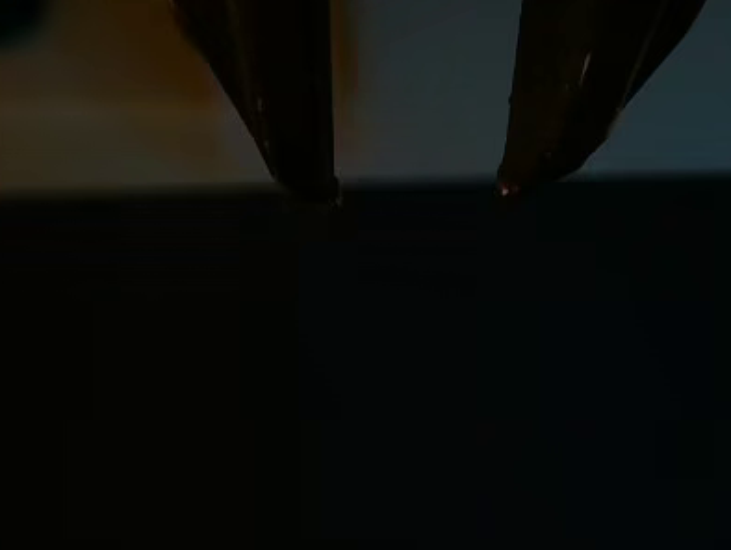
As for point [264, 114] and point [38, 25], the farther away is point [38, 25].
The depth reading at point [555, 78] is 8.6 cm.
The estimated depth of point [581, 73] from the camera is 8.1 cm.
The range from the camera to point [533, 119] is 9.3 cm.
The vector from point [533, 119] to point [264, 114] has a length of 3.4 cm.
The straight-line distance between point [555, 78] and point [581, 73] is 0.5 cm.
